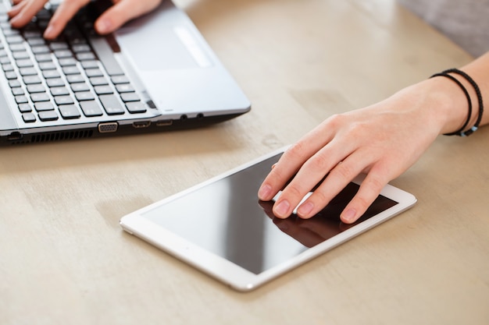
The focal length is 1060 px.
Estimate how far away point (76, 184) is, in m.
0.848
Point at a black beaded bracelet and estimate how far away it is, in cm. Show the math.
Position in the image: (469, 100)
Edges: (457, 68), (472, 132)
Apparent span = sqrt((472 - 457)^2 + (132 - 68)^2) = 66 px
Physical span ≈ 6.0 cm
Distance from the camera = focal length * physical span / apparent span = 1060 * 6.0 / 66 = 96.4 cm
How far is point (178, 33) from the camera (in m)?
1.058
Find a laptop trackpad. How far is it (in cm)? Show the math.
Position in the image: (162, 48)
Edges: (117, 41), (207, 55)
Apparent span = sqrt((207 - 117)^2 + (55 - 41)^2) = 91 px
Physical span ≈ 8.7 cm
Distance from the camera = focal length * physical span / apparent span = 1060 * 8.7 / 91 = 101.3 cm
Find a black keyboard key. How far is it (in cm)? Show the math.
Position in the image: (106, 56)
Edges: (94, 37), (118, 74)
Apparent span = sqrt((118 - 94)^2 + (74 - 37)^2) = 44 px
Physical span ≈ 4.1 cm
Distance from the camera = focal length * physical span / apparent span = 1060 * 4.1 / 44 = 98.8 cm
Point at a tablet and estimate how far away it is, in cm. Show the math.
Position in the image: (251, 227)
Edges: (127, 231), (413, 203)
Apparent span = sqrt((413 - 127)^2 + (231 - 203)^2) = 287 px
Physical span ≈ 21.7 cm
Distance from the camera = focal length * physical span / apparent span = 1060 * 21.7 / 287 = 80.1 cm
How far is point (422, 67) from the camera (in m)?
1.073
